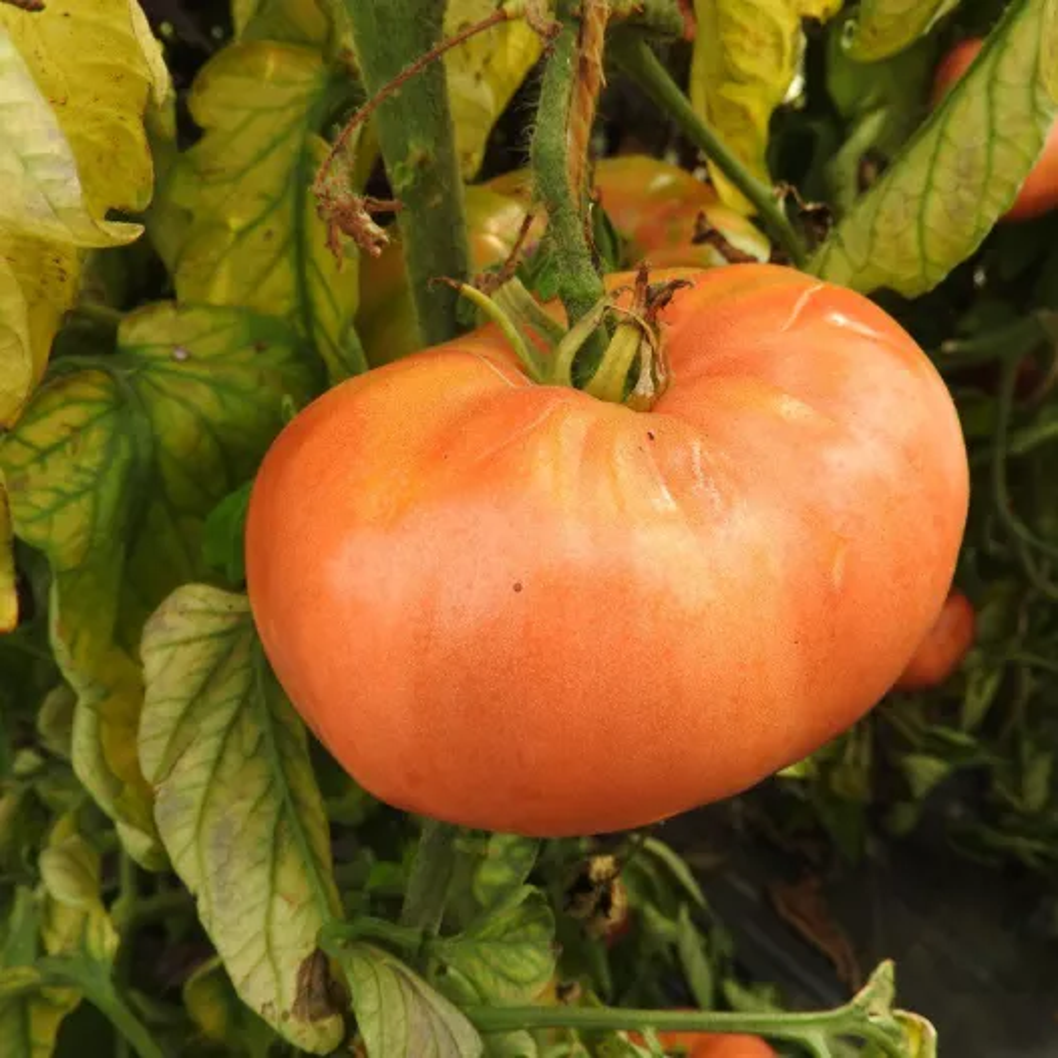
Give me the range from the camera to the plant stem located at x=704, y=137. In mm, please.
332 millimeters

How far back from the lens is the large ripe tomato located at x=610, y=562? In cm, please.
24.1 centimeters

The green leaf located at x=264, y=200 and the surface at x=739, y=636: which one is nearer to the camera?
The surface at x=739, y=636

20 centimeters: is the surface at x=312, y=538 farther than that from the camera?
Yes

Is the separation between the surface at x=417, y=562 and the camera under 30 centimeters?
Yes

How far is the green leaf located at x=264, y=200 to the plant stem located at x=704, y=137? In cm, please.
8.0 centimeters

